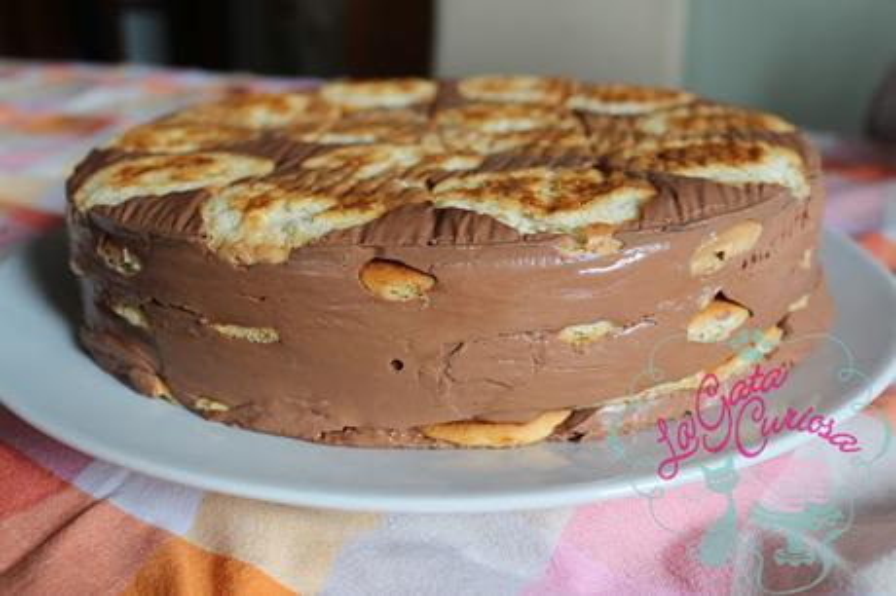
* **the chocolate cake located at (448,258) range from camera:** 489 millimeters
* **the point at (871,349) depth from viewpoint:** 551 millimeters
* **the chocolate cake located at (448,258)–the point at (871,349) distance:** 161 millimeters
